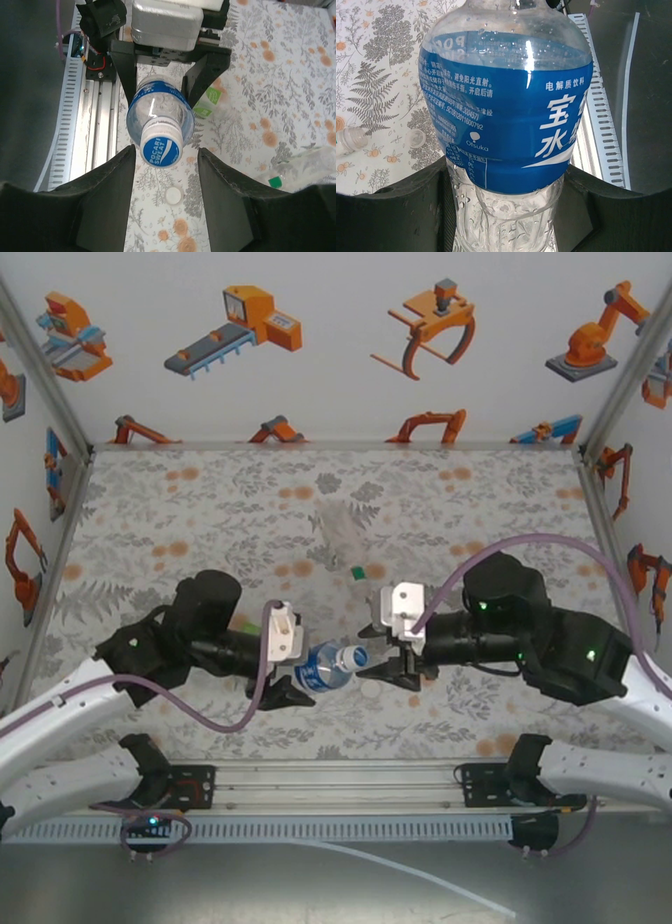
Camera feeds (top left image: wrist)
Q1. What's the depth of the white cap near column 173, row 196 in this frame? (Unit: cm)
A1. Depth: 44.0 cm.

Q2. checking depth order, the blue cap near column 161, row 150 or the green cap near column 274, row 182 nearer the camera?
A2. The blue cap is closer.

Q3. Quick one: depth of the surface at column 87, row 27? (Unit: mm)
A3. The camera is 412 mm from the surface at column 87, row 27.

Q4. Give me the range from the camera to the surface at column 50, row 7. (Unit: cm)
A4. Estimated at 53.7 cm.

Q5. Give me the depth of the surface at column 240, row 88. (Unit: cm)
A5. About 56.0 cm.

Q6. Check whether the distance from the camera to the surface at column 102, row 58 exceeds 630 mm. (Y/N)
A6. N

